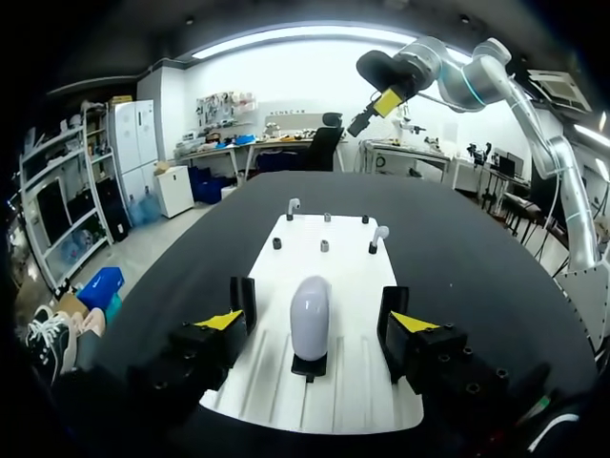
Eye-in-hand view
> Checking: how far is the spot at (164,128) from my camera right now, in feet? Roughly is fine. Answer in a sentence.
The distance between the lens and the spot at (164,128) is 7 ft.
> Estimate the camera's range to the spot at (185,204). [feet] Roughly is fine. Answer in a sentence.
The estimated depth of the spot at (185,204) from the camera is 7 ft.
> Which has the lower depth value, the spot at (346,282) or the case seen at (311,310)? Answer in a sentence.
Between the case seen at (311,310) and the spot at (346,282), the nearer to the camera turns out to be the case seen at (311,310).
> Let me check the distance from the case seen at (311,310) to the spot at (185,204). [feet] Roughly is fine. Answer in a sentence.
The distance separating the case seen at (311,310) and the spot at (185,204) is roughly 9 ft.
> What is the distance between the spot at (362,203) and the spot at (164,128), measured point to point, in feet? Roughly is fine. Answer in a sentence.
As the crow flies, the spot at (362,203) to the spot at (164,128) is 12 ft.
